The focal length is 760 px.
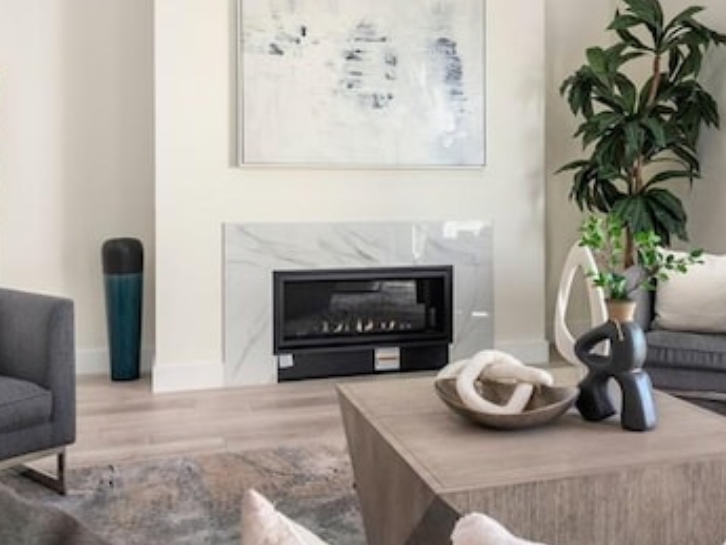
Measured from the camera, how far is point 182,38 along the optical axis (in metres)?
4.32

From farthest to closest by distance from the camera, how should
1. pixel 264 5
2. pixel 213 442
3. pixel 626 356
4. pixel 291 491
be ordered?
pixel 264 5 → pixel 213 442 → pixel 291 491 → pixel 626 356

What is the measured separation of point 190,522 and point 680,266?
5.74 feet

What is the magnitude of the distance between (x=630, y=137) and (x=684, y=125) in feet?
1.26

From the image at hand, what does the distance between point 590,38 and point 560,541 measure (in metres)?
4.56

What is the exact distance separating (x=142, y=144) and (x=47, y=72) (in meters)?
0.67

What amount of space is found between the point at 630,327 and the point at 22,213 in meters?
3.79

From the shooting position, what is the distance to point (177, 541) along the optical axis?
246 cm

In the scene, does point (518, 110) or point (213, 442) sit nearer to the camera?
point (213, 442)

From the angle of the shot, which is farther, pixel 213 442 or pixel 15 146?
pixel 15 146

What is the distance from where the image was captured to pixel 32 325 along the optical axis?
2795 millimetres

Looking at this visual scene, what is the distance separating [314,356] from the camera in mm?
4642

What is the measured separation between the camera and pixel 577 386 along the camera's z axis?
2.14 meters

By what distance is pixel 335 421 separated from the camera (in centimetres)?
378

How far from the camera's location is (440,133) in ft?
15.6

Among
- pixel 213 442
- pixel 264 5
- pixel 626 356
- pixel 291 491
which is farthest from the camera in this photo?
pixel 264 5

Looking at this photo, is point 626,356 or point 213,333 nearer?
point 626,356

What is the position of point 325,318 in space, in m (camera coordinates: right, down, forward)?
(-0.22, 0.28, 4.74)

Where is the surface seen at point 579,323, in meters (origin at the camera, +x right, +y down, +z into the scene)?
(1.63, 0.38, 5.68)

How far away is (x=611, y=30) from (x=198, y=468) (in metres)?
3.76

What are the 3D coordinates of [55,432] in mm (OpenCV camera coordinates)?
(-1064, 549, 2791)

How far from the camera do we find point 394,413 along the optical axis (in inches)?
85.8

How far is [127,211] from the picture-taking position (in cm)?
480
